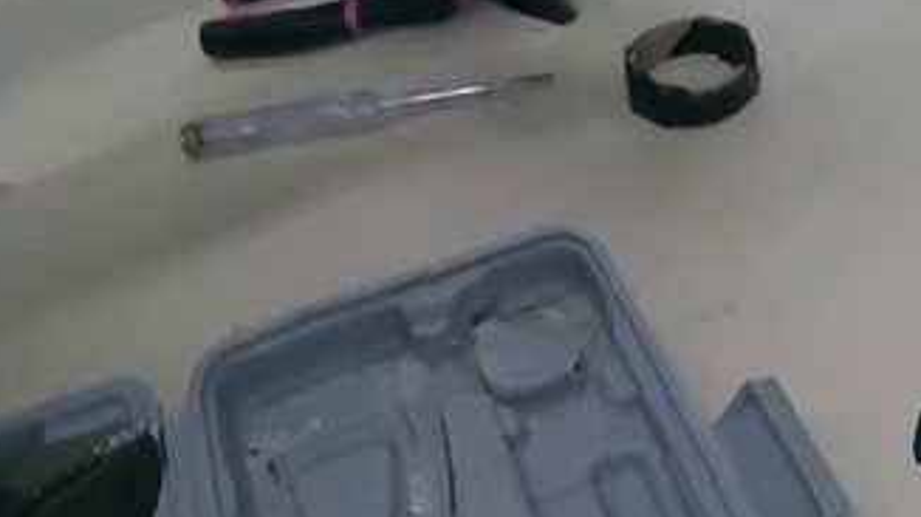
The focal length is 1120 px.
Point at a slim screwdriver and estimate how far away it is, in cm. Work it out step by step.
Pixel: (360, 103)
Edges: (179, 142), (552, 77)
Size in pixels = sqrt((552 - 179)^2 + (142 - 77)^2) = 379 px
Physical size ≈ 14.3 cm
Distance = focal length * physical size / size in pixels = 1120 * 14.3 / 379 = 42.3 cm
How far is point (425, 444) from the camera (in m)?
0.319
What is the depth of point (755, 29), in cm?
42.2
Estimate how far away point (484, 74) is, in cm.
43.4
